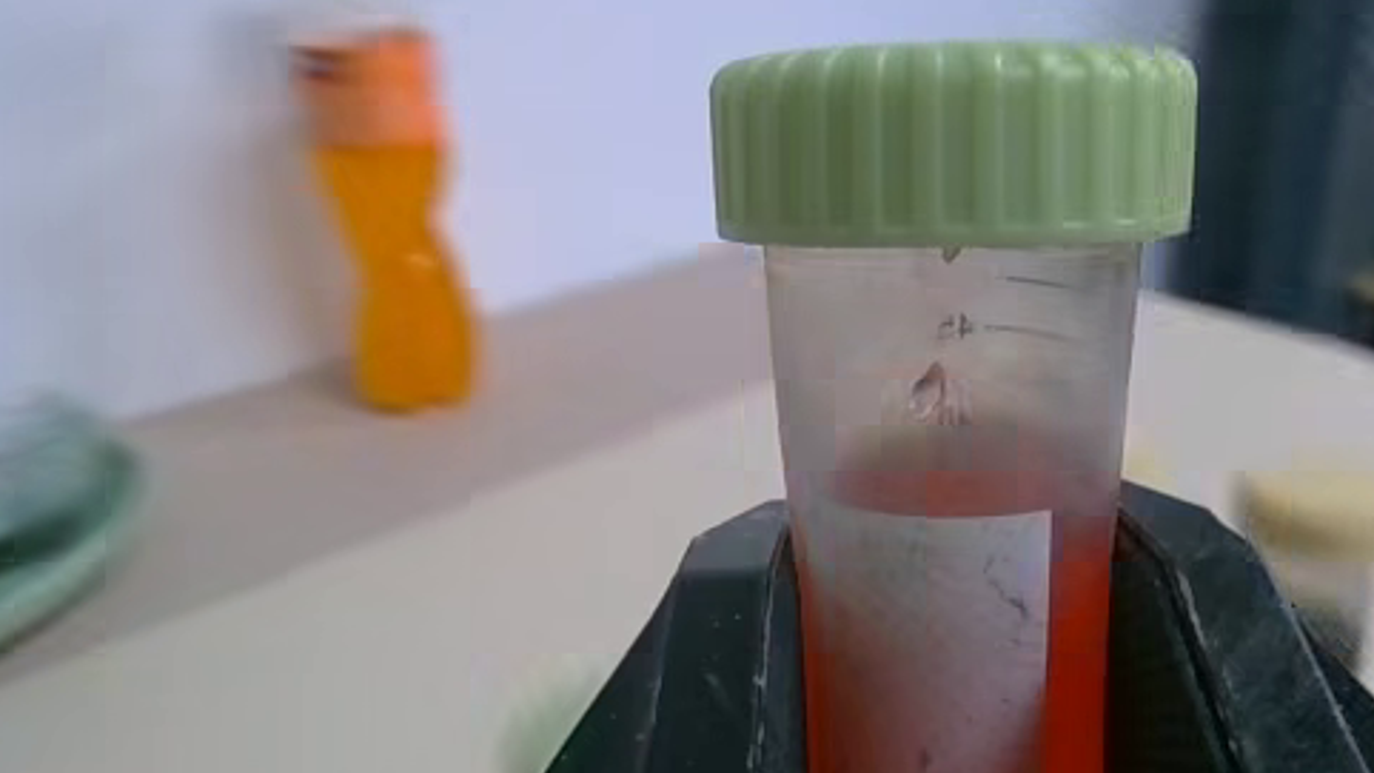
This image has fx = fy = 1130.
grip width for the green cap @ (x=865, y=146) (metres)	0.012
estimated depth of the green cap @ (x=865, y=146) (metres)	0.070
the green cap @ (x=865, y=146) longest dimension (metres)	0.032
